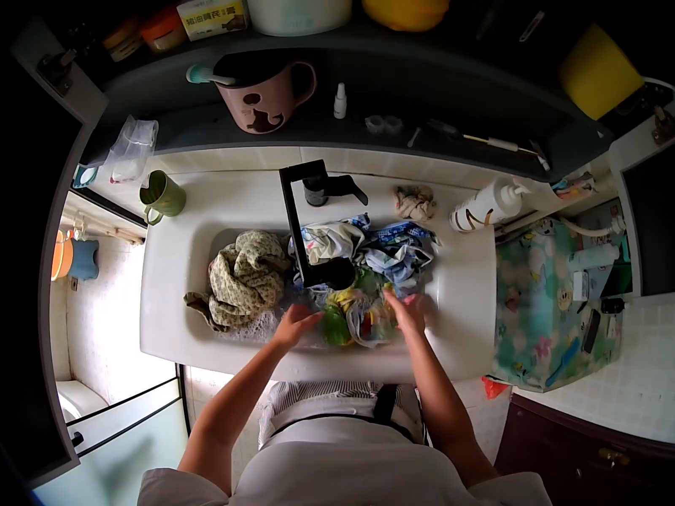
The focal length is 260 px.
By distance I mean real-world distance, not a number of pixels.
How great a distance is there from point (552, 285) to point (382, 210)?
23.10 inches

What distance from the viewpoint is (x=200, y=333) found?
529 mm

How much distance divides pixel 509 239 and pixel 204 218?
97.8cm

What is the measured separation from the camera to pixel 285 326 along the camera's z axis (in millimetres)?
502

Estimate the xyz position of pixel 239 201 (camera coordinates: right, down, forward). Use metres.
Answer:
(-0.226, -0.118, 0.557)

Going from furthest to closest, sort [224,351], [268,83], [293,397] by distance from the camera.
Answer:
[224,351]
[293,397]
[268,83]

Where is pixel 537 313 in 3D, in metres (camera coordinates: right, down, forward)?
(0.634, 0.195, 0.627)

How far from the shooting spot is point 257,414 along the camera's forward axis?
46.1 centimetres

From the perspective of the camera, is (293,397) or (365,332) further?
(365,332)

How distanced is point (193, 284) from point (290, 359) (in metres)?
0.28

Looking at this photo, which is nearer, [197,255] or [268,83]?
[268,83]

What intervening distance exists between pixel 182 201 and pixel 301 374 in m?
0.49

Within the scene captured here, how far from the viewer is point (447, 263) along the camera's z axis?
0.57m

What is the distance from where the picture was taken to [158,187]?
0.50m

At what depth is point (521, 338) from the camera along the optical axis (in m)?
0.68

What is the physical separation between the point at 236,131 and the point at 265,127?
0.06 metres

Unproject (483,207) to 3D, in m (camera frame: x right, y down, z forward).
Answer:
(0.283, -0.088, 0.441)

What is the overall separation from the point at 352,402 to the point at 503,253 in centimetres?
80.8

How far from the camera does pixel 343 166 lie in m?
0.54

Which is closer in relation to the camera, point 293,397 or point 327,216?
point 293,397

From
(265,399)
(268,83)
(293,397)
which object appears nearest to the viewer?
(268,83)

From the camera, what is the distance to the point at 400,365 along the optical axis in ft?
1.74

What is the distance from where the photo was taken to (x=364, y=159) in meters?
0.51
